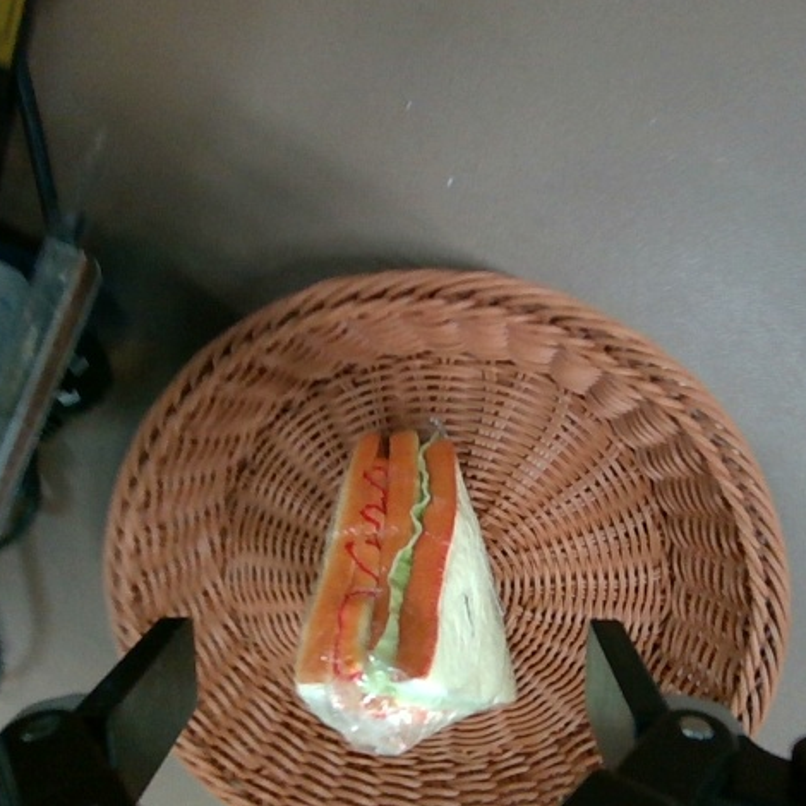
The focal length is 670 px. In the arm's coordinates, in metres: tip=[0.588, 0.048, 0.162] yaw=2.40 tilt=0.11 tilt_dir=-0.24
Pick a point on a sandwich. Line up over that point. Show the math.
Sandwich: at (398, 597)
Going straight down, the gripper lands at: (438, 493)
Gap right in the image ~ -0.010 m
Gap up in the image ~ -0.024 m
Image right, in the arm's axes = (cos(yaw), sin(yaw)) = (cos(2.40), sin(2.40)) = (-0.737, 0.675)
Image up, in the arm's axes = (-sin(yaw), cos(yaw)) = (-0.675, -0.737)
Move = gap right * image right + gap up * image up = -0.010 * (-0.737, 0.675) + (-0.024) * (-0.675, -0.737) = (0.024, 0.011) m
Target = tip + move = (0.588, 0.048) + (0.024, 0.011) = (0.612, 0.059) m
Distance to move = sqrt(0.024**2 + 0.011**2) = 0.026 m
Lined up to begin with (within 0.02 m)? 0.026 >= 0.02, so no
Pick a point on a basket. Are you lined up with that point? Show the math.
Basket: at (630, 443)
Going straight down, the gripper lands at: (438, 493)
Gap right in the image ~ 0.081 m
Gap up in the image ~ 0.011 m
Image right, in the arm's axes = (cos(yaw), sin(yaw)) = (cos(2.40), sin(2.40)) = (-0.737, 0.675)
Image up, in the arm's axes = (-sin(yaw), cos(yaw)) = (-0.675, -0.737)
Move = gap right * image right + gap up * image up = 0.081 * (-0.737, 0.675) + 0.011 * (-0.675, -0.737) = (-0.067, 0.047) m
Target = tip + move = (0.588, 0.048) + (-0.067, 0.047) = (0.521, 0.095) m
Distance to move = sqrt((-0.067)**2 + 0.047**2) = 0.082 m
Lined up (within 0.02 m)? 0.082 >= 0.02, so no
